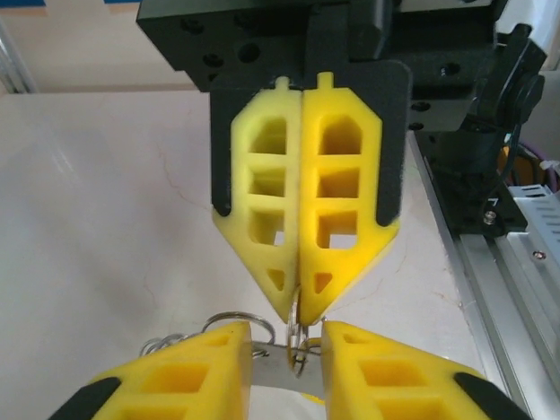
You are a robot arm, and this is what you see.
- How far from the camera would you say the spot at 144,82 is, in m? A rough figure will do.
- 0.69 m.
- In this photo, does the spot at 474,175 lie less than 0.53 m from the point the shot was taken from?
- Yes.
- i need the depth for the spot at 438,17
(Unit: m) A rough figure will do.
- 0.10 m.
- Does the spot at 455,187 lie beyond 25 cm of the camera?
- Yes.
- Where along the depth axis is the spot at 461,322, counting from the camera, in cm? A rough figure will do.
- 26 cm.
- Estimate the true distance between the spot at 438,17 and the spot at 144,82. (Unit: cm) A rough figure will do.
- 70 cm.
